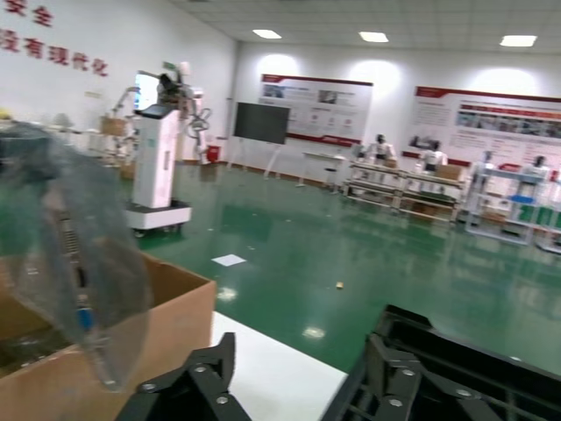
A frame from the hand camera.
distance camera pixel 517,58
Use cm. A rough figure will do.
553 cm
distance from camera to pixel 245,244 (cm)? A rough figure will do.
339 cm
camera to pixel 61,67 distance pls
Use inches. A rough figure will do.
197 in
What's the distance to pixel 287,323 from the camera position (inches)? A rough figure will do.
84 in
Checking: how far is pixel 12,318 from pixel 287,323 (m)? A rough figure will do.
1.78 m
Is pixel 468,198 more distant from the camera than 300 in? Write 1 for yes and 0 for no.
0
